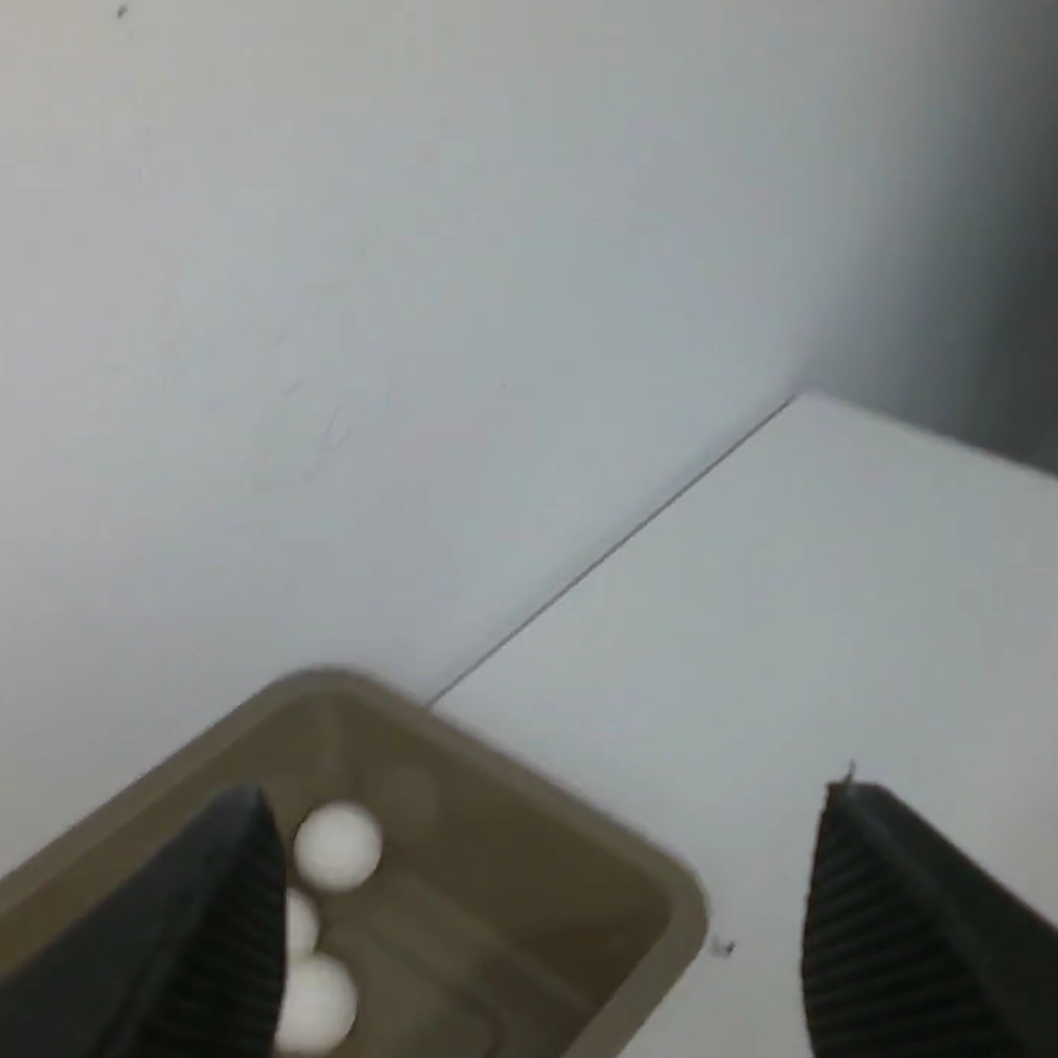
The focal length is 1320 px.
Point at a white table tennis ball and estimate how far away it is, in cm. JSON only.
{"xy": [337, 839], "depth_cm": 60.6}
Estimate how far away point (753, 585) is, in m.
0.801
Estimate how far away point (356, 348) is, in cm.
56.2
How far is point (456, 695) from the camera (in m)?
0.727
